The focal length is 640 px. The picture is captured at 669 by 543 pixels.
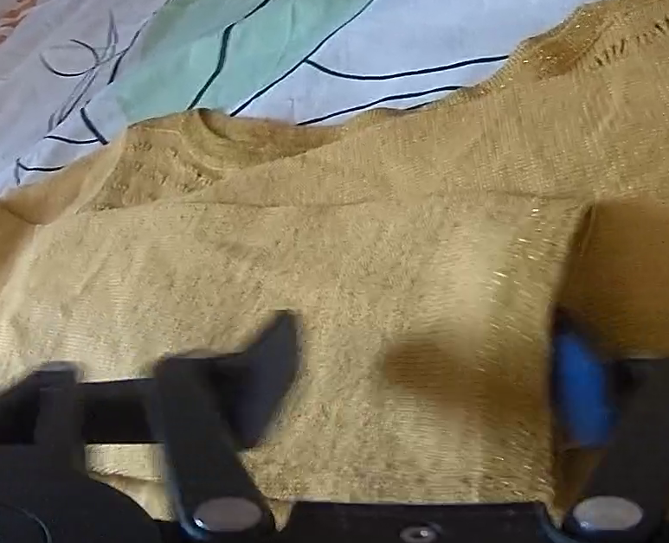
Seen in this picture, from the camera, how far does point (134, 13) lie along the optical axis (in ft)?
1.50

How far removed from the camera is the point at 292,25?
12.33 inches

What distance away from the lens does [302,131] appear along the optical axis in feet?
0.82

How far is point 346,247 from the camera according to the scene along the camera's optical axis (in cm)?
18.7

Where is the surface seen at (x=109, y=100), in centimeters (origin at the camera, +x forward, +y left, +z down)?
(37.1, 14.1, -10.0)

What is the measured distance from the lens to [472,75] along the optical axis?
219mm

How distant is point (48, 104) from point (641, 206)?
418mm

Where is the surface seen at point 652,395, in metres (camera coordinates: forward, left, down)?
(0.080, -0.042, 0.018)

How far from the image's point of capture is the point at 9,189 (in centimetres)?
35.8

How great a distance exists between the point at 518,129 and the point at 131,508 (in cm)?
15.5

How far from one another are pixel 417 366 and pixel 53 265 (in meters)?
0.19

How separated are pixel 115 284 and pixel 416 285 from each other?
12.4 centimetres

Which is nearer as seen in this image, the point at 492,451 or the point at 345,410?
the point at 492,451

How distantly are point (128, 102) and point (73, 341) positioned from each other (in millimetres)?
180

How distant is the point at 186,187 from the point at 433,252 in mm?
134

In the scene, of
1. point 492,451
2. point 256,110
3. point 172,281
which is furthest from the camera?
point 256,110

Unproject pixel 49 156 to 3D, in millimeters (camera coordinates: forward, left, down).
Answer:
(362, 175, -64)

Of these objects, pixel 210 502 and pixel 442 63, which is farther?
pixel 442 63

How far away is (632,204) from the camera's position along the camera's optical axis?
14.9 centimetres

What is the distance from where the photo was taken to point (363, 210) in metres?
0.19

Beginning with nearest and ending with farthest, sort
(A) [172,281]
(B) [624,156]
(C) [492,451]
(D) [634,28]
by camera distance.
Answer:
(C) [492,451]
(B) [624,156]
(D) [634,28]
(A) [172,281]

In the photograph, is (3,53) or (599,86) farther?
(3,53)

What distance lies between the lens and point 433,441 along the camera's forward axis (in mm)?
144
